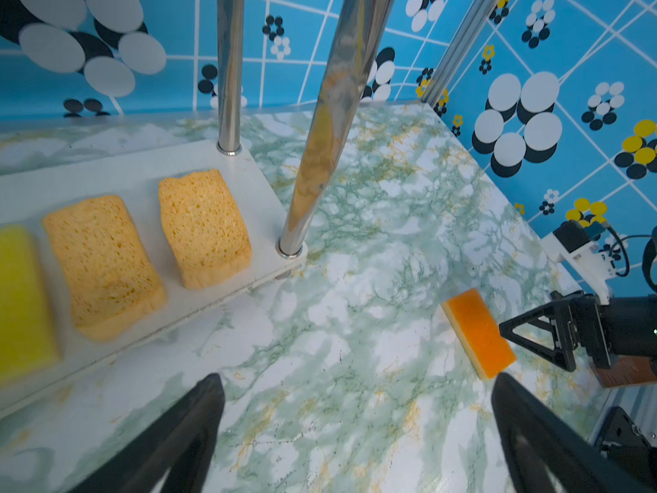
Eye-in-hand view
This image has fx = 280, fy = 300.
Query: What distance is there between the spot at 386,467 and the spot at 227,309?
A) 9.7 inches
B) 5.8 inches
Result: A)
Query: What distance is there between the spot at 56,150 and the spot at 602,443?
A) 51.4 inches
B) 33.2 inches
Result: B)
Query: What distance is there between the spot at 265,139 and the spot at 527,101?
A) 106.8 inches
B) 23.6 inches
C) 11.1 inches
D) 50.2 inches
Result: B)
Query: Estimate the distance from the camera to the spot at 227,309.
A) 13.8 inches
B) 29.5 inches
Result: A)
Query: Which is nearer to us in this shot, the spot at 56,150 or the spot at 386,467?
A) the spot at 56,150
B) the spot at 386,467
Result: B)
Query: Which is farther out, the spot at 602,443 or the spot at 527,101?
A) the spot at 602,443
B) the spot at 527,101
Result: B)
